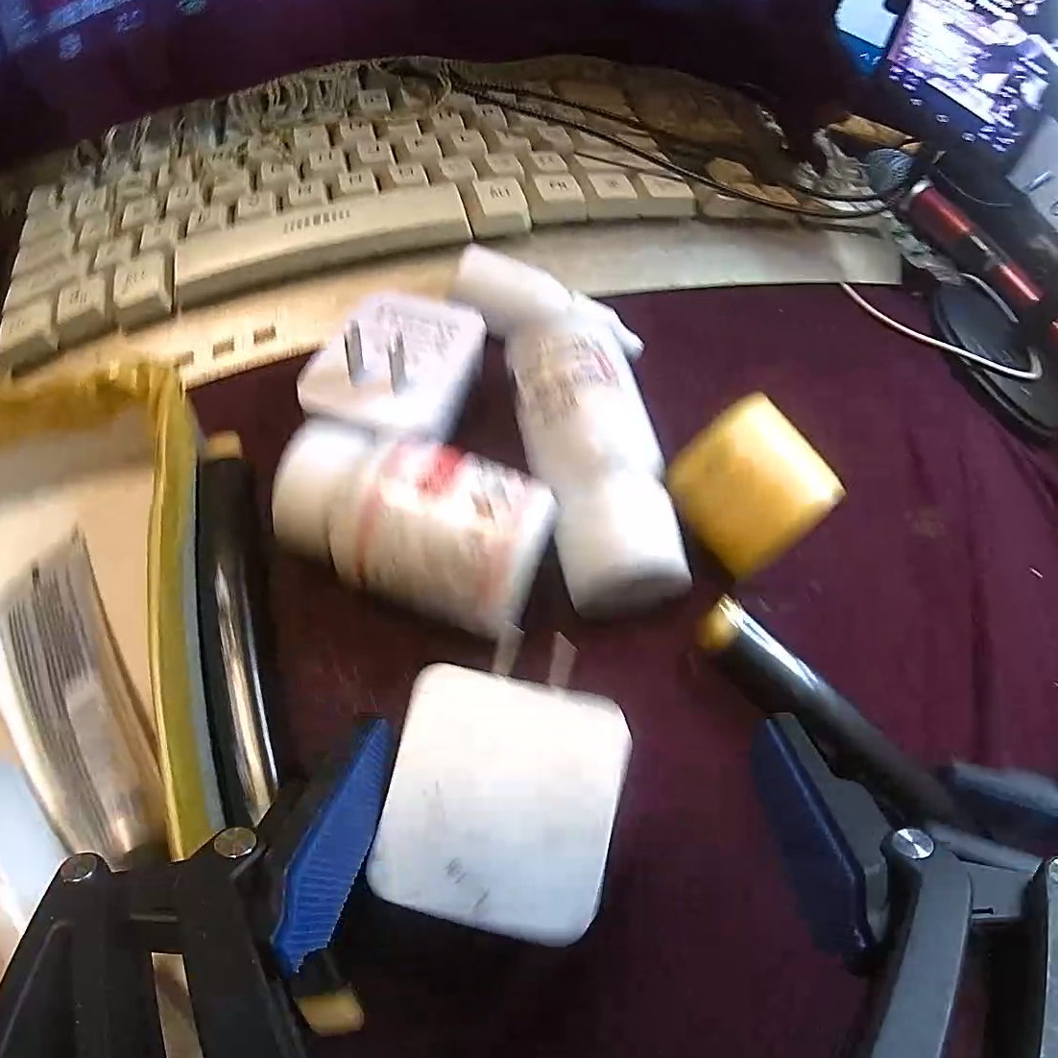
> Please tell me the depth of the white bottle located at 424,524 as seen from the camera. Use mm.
~115 millimeters
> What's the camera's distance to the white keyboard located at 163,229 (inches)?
~5.7 inches
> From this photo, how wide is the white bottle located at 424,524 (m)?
~0.035 meters
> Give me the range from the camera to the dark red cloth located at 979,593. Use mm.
~181 millimeters
